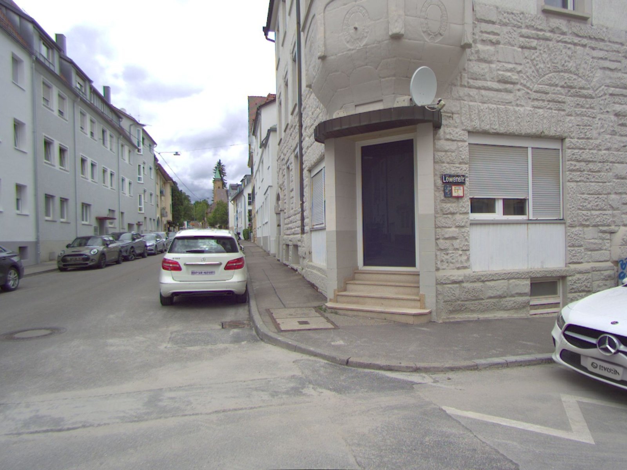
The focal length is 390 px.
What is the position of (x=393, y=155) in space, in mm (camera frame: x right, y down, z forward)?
(1477, -1410, 7134)

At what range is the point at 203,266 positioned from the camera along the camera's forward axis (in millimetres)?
7685

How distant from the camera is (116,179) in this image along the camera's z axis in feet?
107

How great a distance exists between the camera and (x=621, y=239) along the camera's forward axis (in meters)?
7.87

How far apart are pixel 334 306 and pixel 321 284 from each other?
42.4 inches

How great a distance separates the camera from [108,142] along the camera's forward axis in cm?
3084

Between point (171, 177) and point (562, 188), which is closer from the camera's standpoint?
point (562, 188)

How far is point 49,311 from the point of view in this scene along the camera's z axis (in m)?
7.32

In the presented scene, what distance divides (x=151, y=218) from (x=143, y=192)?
14.4 feet

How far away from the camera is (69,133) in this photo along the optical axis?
2352cm

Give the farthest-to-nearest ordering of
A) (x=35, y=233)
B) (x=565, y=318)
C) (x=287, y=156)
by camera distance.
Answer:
(x=35, y=233) → (x=287, y=156) → (x=565, y=318)

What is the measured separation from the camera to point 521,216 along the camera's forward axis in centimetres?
724

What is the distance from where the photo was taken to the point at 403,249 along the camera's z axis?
6990 mm

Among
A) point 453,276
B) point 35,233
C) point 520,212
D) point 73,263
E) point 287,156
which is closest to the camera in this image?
point 453,276

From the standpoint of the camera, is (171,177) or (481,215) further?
(171,177)

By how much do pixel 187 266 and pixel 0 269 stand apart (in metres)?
6.33

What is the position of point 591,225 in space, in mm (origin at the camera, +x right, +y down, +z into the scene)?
(5546, -185, 7652)

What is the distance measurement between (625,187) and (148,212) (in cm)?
4397

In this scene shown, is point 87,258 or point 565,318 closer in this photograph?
point 565,318

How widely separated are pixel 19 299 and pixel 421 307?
873cm

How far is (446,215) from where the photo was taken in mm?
6613

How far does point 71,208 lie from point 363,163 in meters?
22.3

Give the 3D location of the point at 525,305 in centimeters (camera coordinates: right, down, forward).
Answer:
(391, 125, 707)
